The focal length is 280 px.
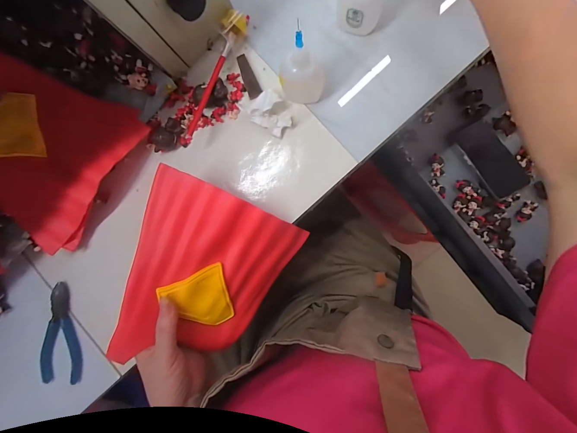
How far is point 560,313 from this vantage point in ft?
0.575

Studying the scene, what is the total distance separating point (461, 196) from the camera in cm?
56.3

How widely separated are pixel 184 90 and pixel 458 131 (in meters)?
0.530

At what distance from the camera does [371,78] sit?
12.12 inches

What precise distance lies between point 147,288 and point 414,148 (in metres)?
0.547

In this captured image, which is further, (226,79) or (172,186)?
(226,79)

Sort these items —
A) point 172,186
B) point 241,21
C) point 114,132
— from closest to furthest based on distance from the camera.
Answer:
point 172,186
point 241,21
point 114,132

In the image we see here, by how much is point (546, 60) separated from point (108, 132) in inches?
17.10

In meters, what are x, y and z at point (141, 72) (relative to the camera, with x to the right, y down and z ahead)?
(-0.165, -0.161, 0.308)

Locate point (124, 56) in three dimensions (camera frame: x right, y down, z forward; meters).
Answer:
(-0.181, -0.176, 0.302)

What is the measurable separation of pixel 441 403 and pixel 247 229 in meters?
0.214

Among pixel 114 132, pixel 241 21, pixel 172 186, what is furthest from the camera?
pixel 114 132

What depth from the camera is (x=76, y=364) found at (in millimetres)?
356

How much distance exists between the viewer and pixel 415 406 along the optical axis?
17.4 cm

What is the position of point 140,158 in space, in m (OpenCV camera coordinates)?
(-0.182, -0.071, 0.337)

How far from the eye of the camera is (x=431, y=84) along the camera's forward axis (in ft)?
0.985

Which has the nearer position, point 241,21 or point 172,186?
point 172,186

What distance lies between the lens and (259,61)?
32.1cm

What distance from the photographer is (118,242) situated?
35.9 cm

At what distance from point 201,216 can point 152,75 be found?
0.178 metres

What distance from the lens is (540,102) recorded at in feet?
0.707

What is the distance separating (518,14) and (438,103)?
401mm

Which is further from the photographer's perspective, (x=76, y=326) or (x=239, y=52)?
(x=76, y=326)
